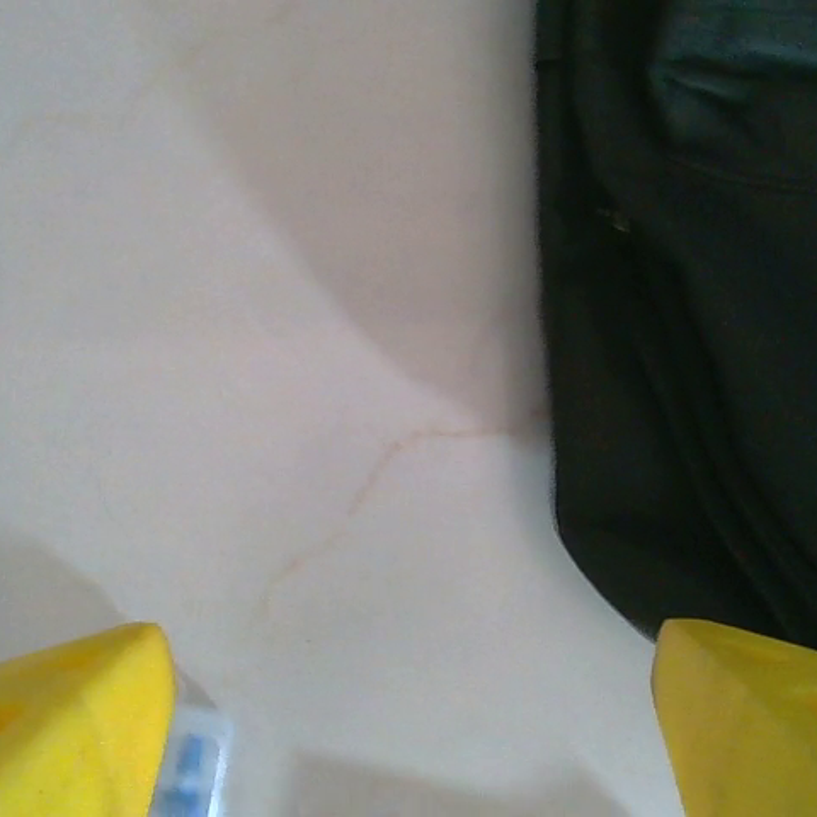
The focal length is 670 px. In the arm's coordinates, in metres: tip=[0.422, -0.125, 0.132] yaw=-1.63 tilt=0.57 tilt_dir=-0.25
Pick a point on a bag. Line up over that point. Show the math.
Bag: at (742, 152)
Where the gripper would land: (367, 562)
Offset right in the image ≈ 0.104 m
Offset up in the image ≈ 0.115 m
Image right, in the arm's axes = (cos(yaw), sin(yaw)) = (cos(-1.63), sin(-1.63)) = (-0.059, -0.998)
Image up, in the arm's axes = (-sin(yaw), cos(yaw)) = (0.998, -0.059)
Move = offset right × image right + offset up × image up = 0.104 × (-0.059, -0.998) + 0.115 × (0.998, -0.059) = (0.109, -0.111) m
Goal = tip + move = (0.422, -0.125) + (0.109, -0.111) = (0.531, -0.236) m
Length of the move = √(0.109² + (-0.111)²) = 0.156 m
Lined up before moving (within 0.02 m)? 0.156 ≥ 0.02, so no
